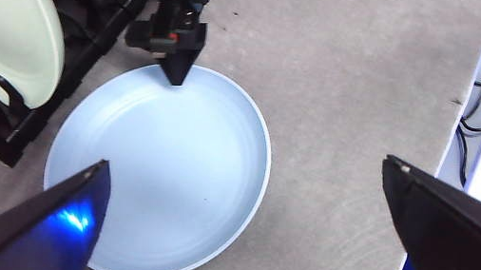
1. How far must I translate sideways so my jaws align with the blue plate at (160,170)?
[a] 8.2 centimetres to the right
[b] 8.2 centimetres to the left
b
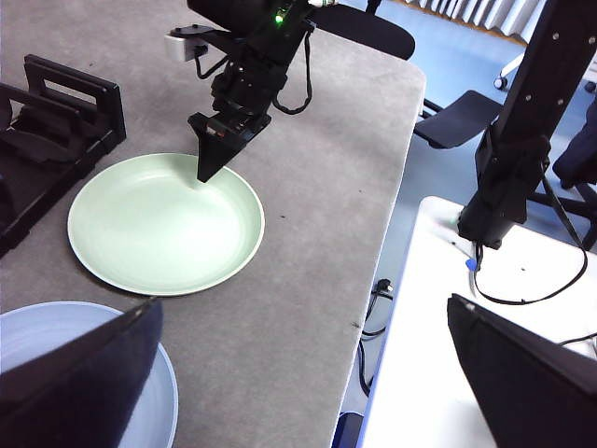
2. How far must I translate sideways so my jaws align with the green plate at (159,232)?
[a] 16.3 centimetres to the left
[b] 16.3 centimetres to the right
a
